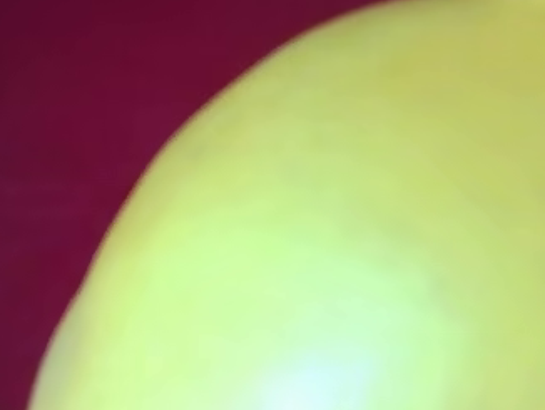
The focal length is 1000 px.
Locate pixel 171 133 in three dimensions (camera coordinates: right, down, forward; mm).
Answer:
(-25, -18, 254)

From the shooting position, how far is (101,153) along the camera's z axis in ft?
0.84

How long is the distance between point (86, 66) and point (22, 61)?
16 mm

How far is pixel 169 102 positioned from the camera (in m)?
0.25

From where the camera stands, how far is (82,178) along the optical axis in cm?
25.9

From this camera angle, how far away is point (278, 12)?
246 mm

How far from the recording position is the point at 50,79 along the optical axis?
254mm

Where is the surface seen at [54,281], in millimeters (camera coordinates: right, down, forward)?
(-57, 20, 266)

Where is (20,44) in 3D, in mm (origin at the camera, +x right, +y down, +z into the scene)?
(-62, -40, 253)

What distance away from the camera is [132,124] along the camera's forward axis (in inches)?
10.03

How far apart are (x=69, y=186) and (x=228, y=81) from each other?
49 mm

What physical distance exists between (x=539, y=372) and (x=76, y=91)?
20.5 centimetres

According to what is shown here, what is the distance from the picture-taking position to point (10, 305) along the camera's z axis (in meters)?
0.27

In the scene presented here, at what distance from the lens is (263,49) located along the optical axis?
248 mm

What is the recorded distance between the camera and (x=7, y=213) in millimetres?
263
